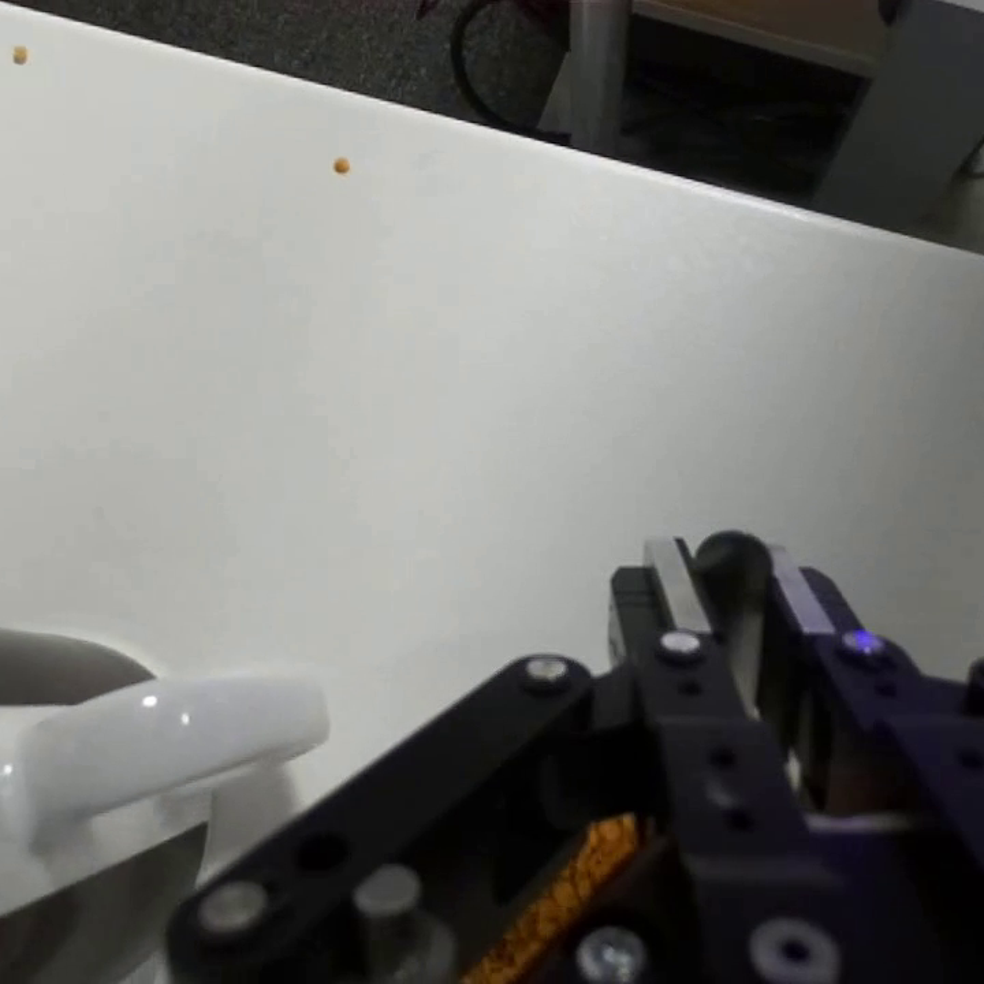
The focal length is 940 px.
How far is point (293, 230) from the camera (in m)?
0.251
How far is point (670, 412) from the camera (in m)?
0.237
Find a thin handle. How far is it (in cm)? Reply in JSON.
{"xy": [167, 733], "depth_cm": 14.8}
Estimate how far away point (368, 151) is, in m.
0.256
